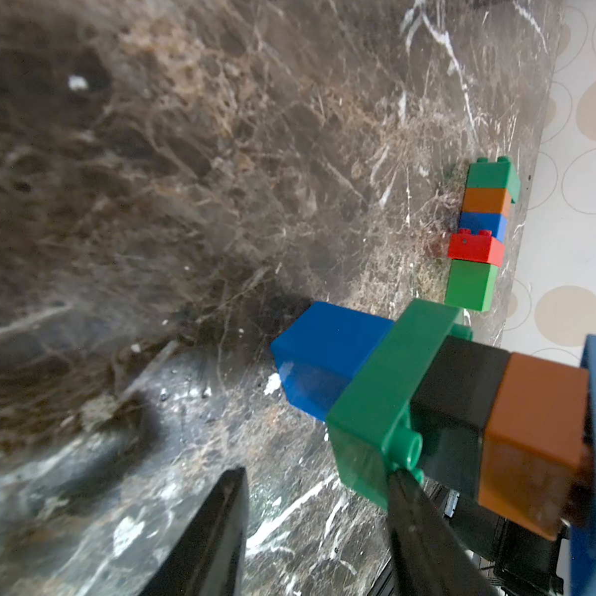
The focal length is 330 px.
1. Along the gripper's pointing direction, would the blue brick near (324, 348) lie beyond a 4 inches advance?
nope
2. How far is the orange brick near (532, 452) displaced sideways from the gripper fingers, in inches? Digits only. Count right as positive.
2.0
